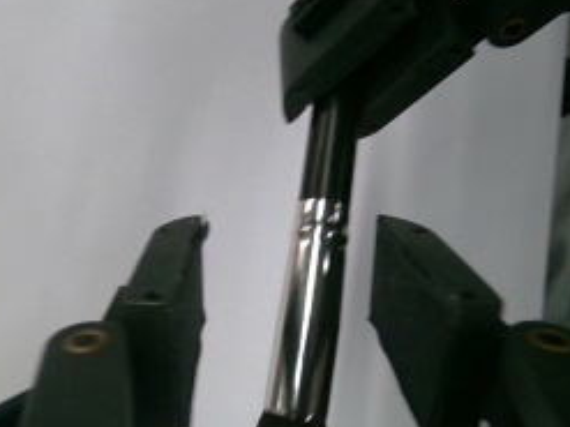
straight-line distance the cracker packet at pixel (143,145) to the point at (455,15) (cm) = Can't see any cracker packet
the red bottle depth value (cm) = No red bottle in view
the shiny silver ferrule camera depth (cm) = 10
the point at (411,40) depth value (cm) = 12
